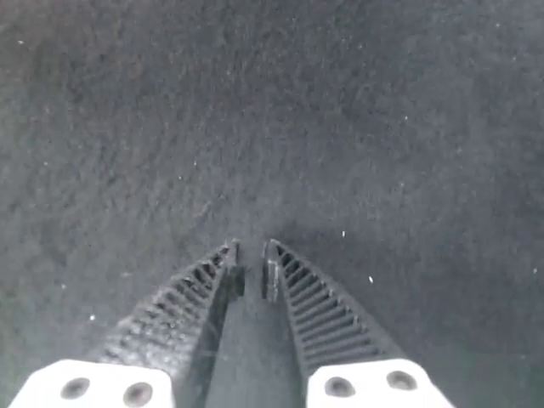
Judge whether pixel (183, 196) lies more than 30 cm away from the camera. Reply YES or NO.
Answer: NO
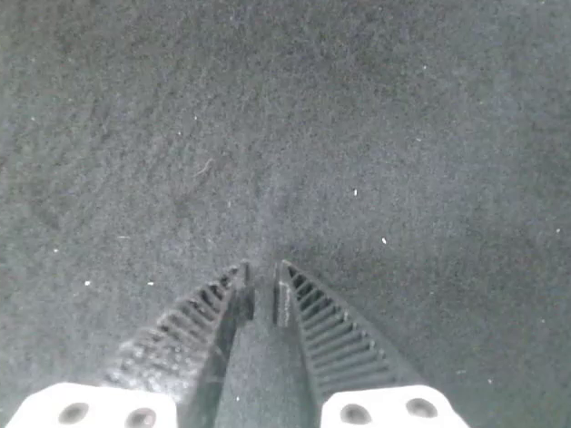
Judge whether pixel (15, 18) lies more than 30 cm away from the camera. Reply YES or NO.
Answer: NO
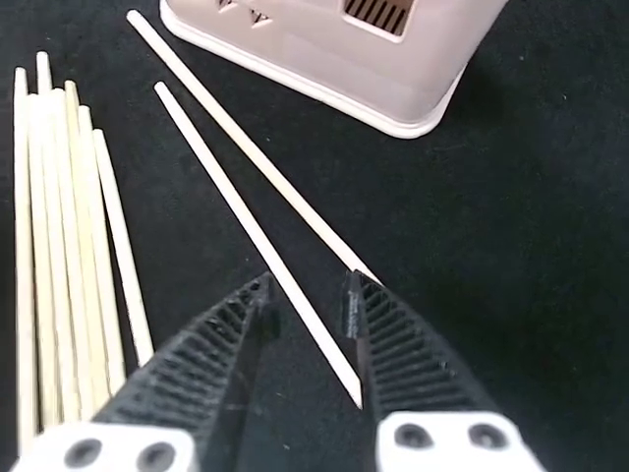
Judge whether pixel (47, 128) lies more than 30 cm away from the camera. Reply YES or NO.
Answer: NO
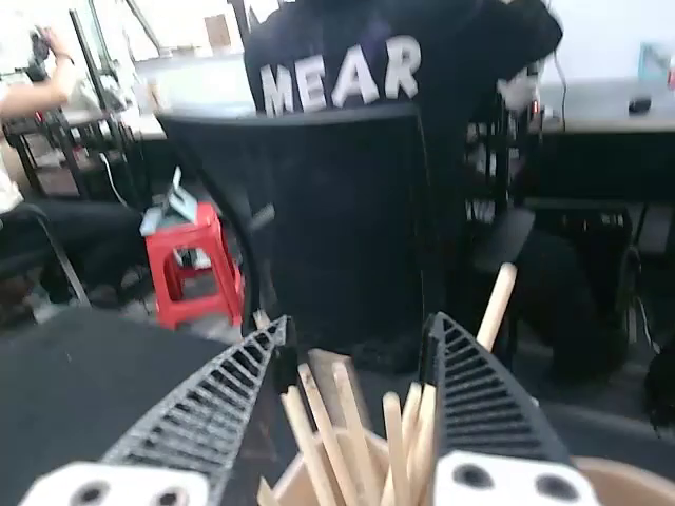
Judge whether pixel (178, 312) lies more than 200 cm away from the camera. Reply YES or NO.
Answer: NO
